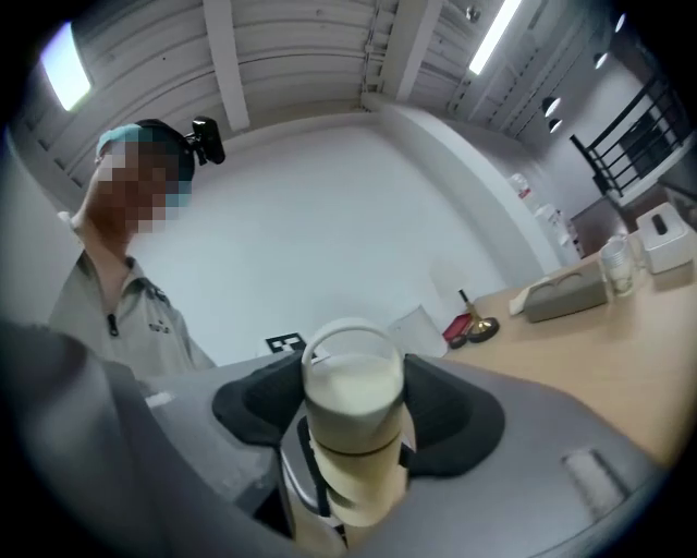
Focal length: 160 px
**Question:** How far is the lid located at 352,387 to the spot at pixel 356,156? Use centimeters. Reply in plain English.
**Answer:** It's about 138.9 cm.

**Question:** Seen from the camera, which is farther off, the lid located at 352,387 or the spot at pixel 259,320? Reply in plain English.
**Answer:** The more distant is the spot at pixel 259,320.

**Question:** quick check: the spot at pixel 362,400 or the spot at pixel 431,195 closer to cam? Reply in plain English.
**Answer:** Should be the spot at pixel 362,400.

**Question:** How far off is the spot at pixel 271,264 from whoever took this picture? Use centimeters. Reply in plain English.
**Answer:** 73.2 cm from the camera.

